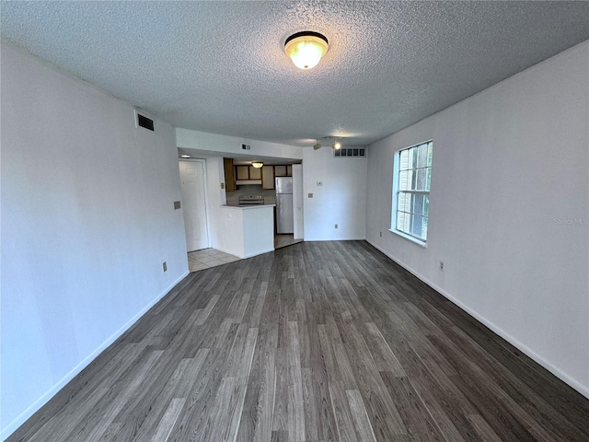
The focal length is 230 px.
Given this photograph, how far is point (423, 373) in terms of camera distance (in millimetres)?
1706

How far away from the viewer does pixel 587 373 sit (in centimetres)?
148

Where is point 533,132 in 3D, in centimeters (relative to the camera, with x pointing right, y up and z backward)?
(184, 68, -179)

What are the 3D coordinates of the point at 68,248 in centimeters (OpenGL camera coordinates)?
(-169, -20, -174)

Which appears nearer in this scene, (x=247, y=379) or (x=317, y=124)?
(x=247, y=379)

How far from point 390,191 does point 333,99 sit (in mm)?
2424

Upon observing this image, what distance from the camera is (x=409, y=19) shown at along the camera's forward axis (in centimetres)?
124

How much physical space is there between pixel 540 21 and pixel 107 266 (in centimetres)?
349

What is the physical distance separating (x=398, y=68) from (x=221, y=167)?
3877 millimetres

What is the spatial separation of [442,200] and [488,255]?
0.89m

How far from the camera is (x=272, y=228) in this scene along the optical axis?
16.5 feet

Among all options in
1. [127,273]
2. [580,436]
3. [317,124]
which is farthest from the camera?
[317,124]

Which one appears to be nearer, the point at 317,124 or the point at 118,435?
the point at 118,435

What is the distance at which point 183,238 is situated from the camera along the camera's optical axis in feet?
12.0

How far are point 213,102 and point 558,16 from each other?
8.45 ft

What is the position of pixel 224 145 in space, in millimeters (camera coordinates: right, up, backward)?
(-1230, 1311, -4051)

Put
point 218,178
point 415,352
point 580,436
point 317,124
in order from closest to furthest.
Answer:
1. point 580,436
2. point 415,352
3. point 317,124
4. point 218,178

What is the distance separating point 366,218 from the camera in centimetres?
571

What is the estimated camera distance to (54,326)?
1604 millimetres

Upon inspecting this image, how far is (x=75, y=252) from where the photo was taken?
179 centimetres

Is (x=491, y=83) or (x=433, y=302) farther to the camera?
(x=433, y=302)

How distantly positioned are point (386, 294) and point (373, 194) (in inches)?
111

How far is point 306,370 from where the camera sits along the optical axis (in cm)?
175
